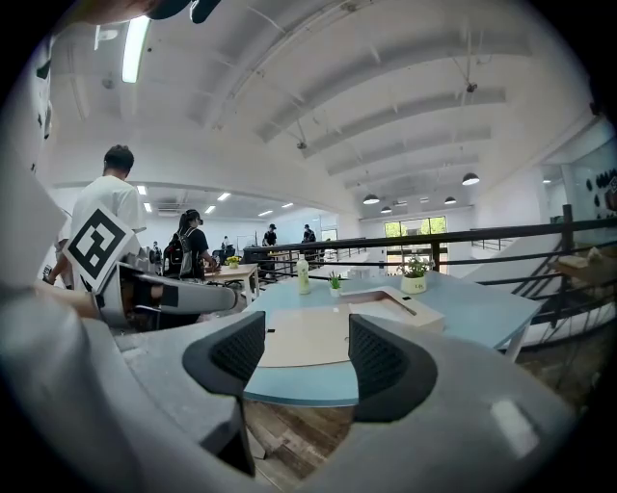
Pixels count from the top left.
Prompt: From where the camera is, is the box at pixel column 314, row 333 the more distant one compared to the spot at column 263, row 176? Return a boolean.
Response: False

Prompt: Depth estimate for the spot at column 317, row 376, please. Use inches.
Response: 10.0

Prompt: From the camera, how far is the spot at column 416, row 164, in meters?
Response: 4.090

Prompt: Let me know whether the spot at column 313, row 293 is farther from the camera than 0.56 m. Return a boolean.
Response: True

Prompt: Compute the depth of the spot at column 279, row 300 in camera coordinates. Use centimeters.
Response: 71.3

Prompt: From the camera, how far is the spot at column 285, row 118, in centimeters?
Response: 247.3

